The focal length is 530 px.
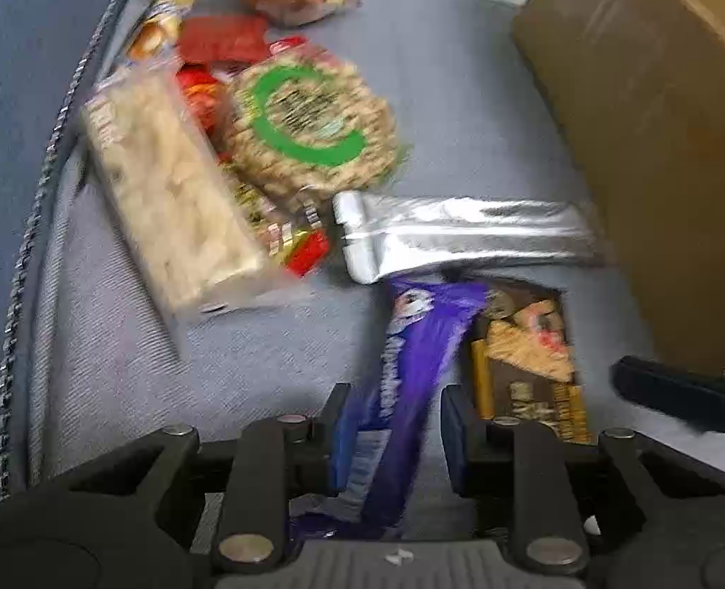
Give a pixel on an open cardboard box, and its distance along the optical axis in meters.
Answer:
[699, 154], 0.206 meters

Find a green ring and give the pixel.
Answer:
[305, 126]

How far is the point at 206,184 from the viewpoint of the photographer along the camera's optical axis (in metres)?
0.187

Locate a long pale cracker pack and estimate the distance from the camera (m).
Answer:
[172, 182], 0.184 m

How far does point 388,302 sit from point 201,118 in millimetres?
128

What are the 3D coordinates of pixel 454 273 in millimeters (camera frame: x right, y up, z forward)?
(40, 9, 225)

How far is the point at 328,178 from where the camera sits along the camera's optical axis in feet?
0.712

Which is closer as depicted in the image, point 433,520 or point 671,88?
point 433,520

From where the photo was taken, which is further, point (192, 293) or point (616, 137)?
point (616, 137)

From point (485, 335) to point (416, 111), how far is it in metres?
0.159

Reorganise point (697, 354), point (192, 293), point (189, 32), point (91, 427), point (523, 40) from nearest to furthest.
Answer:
point (91, 427) → point (192, 293) → point (697, 354) → point (189, 32) → point (523, 40)

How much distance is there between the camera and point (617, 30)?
0.259m

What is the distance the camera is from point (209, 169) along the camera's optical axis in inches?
7.53

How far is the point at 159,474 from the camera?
79mm

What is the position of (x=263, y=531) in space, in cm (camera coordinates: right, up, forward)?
(-1.4, -3.3, 6.6)

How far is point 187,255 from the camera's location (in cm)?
17.5

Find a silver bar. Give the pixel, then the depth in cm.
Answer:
[460,231], 22.7 cm

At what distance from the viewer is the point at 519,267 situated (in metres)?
0.241

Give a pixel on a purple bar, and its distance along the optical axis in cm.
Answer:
(411, 357), 15.7 cm

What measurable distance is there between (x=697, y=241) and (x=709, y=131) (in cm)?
5.4

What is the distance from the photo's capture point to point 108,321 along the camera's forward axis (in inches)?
6.81

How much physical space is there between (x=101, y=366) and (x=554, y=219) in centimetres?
21.6
